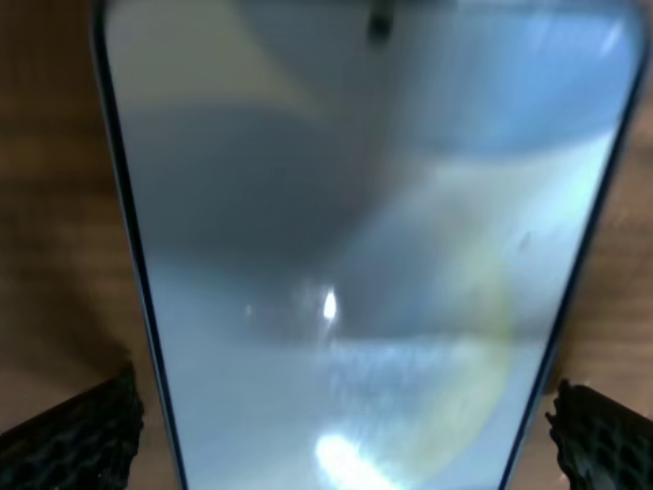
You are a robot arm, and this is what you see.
Which is closer to where the photo was taken from, the spot at pixel x=140, y=380 or the spot at pixel x=455, y=93? -> The spot at pixel x=455, y=93
Which is closer to where the photo was taken from, the spot at pixel x=7, y=215 or the spot at pixel x=412, y=26? -> The spot at pixel x=412, y=26
Which is closer to where the photo was taken from, the spot at pixel x=436, y=217 or the spot at pixel x=260, y=398? -> The spot at pixel x=436, y=217
Tell me the distance between the camera and the spot at pixel x=63, y=362. Measure in inches. -> 4.1 inches
Please compute the straight-line distance between the spot at pixel x=260, y=398 and the spot at pixel x=455, y=93. Measure in inches. -> 3.0 inches
Length of the straight line joining the spot at pixel x=436, y=217 and the spot at pixel x=140, y=380 in inches? -> 3.1 inches
